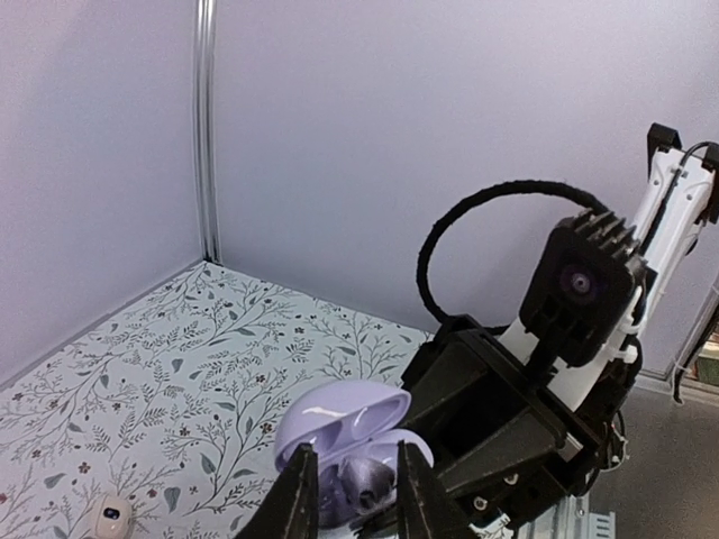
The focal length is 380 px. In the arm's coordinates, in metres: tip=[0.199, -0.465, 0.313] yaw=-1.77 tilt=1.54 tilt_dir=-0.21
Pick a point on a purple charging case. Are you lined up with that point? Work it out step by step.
Purple charging case: at (348, 418)
Spot straight below the gripper: (355, 470)
Error right in the picture ≈ -0.002 m
Error up in the picture ≈ 0.012 m
Picture right, in the arm's axes = (cos(yaw), sin(yaw)) = (cos(-1.77), sin(-1.77)) = (-0.198, -0.980)
Picture up, in the arm's axes = (-sin(yaw), cos(yaw)) = (0.980, -0.198)
Move = error right × picture right + error up × picture up = -0.002 × (-0.198, -0.980) + 0.012 × (0.980, -0.198) = (0.012, 0.000) m
Target = tip + move = (0.199, -0.465) + (0.012, 0.000) = (0.211, -0.465) m
Length of the move = √(0.012² + 0.000²) = 0.012 m
Lined up (within 0.02 m)? 0.012 < 0.02, so yes
